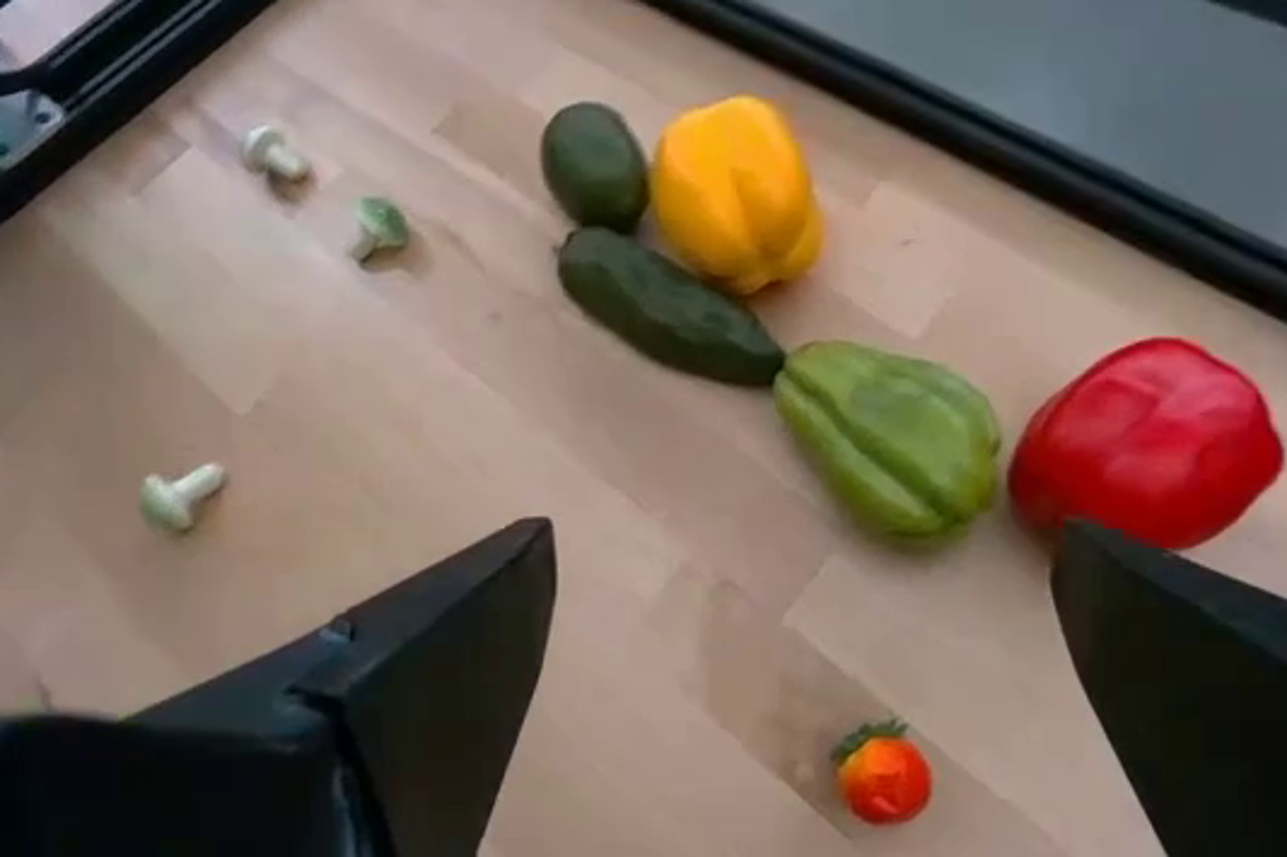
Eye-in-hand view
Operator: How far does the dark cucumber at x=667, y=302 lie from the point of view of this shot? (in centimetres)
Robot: About 36.6 cm.
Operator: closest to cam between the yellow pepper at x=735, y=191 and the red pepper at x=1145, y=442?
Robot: The red pepper is closest.
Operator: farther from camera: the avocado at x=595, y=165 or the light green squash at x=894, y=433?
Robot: It's the avocado.
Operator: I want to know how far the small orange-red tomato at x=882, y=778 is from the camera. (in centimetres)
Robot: 27.6 cm or so.
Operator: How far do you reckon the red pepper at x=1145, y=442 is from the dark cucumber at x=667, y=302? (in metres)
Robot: I get 0.208 m.
